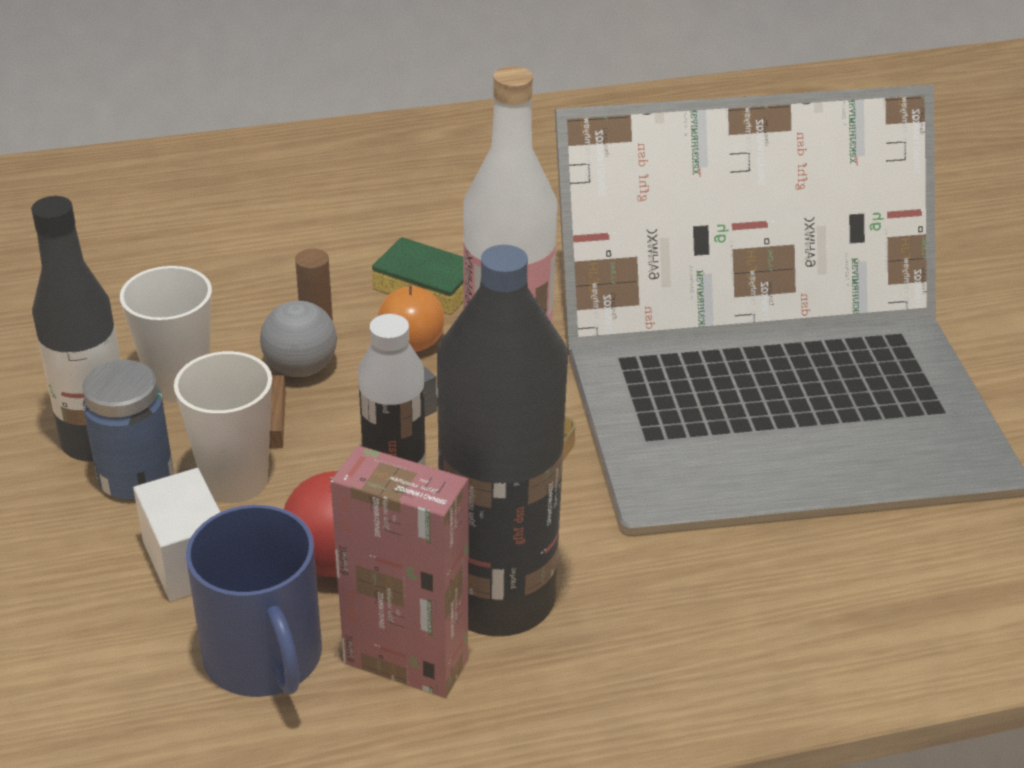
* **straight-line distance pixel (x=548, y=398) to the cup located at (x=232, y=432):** 30cm
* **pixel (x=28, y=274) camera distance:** 153cm
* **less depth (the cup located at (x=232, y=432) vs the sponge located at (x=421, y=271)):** The cup
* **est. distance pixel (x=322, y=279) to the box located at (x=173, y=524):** 32cm
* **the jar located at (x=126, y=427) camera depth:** 124cm
